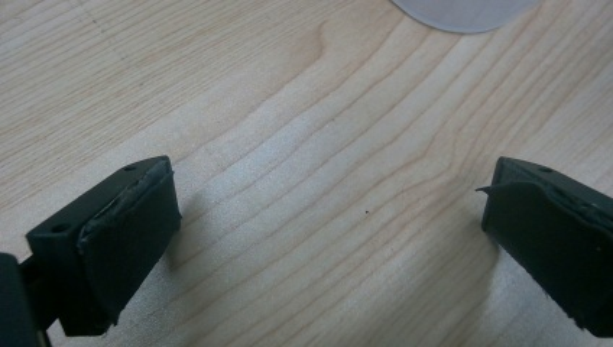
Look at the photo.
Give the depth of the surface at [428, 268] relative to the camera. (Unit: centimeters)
About 9.1 centimeters.
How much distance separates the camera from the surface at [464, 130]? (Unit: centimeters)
About 10.9 centimeters.
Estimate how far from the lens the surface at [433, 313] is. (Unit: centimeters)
About 8.6 centimeters.
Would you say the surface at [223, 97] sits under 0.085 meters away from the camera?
No.
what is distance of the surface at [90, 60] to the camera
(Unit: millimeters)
About 121 millimeters.
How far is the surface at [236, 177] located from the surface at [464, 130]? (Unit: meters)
About 0.080 meters.
